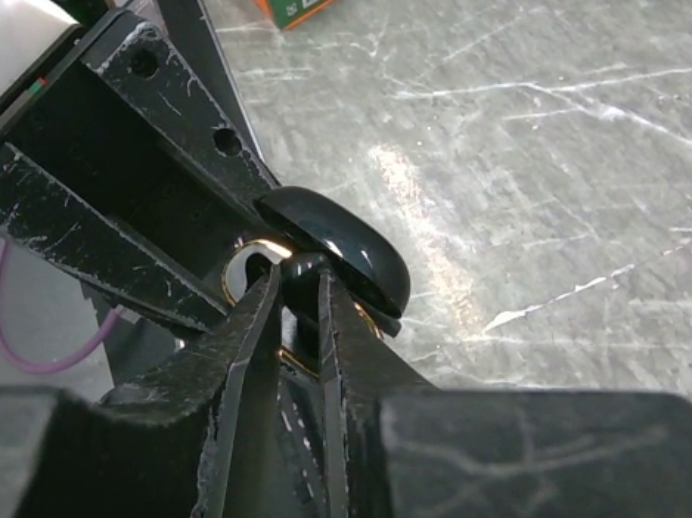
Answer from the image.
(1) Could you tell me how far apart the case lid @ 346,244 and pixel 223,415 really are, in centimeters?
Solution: 8.4
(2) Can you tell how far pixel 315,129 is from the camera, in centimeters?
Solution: 46.7
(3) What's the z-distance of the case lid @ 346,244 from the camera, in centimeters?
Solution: 15.0
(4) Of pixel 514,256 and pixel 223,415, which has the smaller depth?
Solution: pixel 223,415
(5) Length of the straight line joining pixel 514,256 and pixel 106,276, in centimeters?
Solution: 31.9
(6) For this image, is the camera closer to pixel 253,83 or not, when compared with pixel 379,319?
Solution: No.
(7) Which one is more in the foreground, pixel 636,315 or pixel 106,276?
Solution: pixel 106,276
